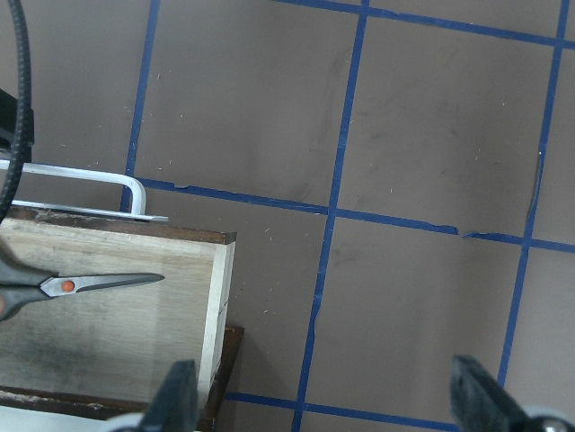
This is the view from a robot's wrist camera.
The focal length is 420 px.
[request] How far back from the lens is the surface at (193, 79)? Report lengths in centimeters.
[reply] 49.1 centimeters
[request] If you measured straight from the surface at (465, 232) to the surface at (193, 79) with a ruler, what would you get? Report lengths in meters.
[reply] 0.372 meters
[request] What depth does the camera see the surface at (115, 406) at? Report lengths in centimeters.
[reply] 29.3 centimeters
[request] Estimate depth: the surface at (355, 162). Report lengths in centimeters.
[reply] 49.7 centimeters
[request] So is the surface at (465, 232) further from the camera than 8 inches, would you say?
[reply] yes
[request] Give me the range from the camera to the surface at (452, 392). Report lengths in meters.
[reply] 0.145 meters
